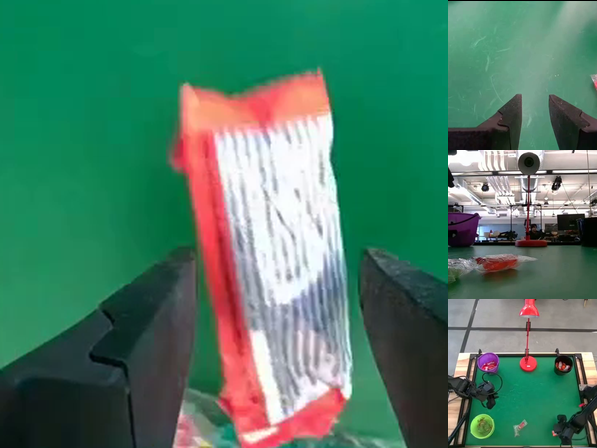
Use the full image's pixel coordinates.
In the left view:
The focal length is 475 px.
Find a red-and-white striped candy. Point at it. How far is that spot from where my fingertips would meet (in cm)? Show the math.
Where the fingertips would meet: pixel (291, 275), depth ≈ 10.9 cm
Red-and-white striped candy: pixel (269, 277), depth ≈ 10.5 cm
Ahead = object depth - fingertip depth = 10.5 - 10.9 = -0.4 cm
Right of the fingertips ≈ -0.5 cm
Down from the fingertips ≈ 0.0 cm
Straight-line distance = √(ahead² + right² + down²) = √((-0.4)² + (-0.5)² + 0.0²) = 0.6 cm
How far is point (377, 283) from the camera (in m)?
0.093
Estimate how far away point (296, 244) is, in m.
0.106
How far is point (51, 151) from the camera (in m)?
0.128
